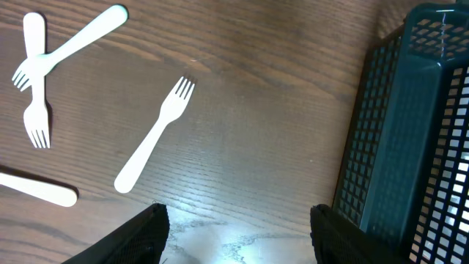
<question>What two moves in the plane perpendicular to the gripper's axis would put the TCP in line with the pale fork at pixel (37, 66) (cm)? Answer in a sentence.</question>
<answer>23.3 cm left and 2.0 cm up should do it.</answer>
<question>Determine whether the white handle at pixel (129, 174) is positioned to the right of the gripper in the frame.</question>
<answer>No</answer>
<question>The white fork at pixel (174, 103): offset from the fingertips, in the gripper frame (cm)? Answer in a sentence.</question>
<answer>The fingertips will meet the white fork at pixel (174, 103) after a gripper-frame move of 7.5 cm left, 2.5 cm down and 20.6 cm forward.</answer>
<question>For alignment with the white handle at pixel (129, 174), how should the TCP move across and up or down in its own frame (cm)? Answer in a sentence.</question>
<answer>In the tool frame, pointing the fingers straight at the white handle at pixel (129, 174) calls for a shift of 13.2 cm left and 10.4 cm down.</answer>
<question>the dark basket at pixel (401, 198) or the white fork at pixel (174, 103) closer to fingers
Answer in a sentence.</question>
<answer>Closer one's the white fork.</answer>
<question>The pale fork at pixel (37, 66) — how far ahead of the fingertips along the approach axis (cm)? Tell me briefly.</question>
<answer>Approximately 21.0 cm.</answer>
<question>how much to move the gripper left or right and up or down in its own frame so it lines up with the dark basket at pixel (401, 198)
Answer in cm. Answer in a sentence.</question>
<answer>To center the dark basket at pixel (401, 198) on the tool axis, the gripper moves 21.6 cm right and 14.1 cm down.</answer>
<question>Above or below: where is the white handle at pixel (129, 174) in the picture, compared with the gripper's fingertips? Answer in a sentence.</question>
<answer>In the picture, the white handle at pixel (129, 174) is above the gripper's fingertips.</answer>
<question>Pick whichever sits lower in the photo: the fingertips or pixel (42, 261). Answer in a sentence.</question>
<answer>Pixel (42, 261) is lower in the photo.</answer>
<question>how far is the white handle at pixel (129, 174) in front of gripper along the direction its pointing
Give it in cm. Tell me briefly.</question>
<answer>17.0 cm along the approach axis.</answer>
